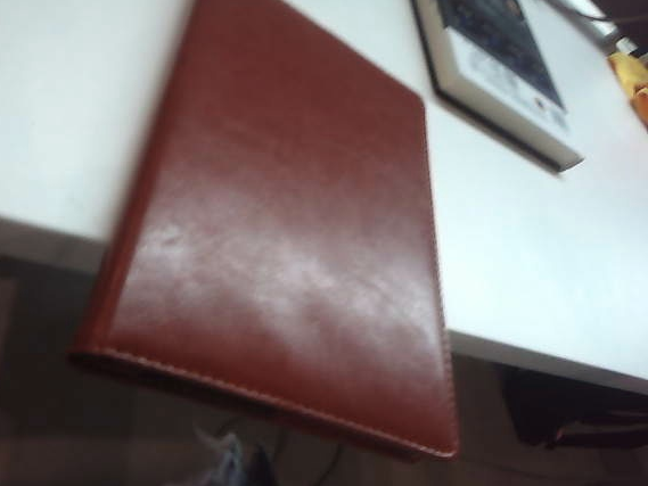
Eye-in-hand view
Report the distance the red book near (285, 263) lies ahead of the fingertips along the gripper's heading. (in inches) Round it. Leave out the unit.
4
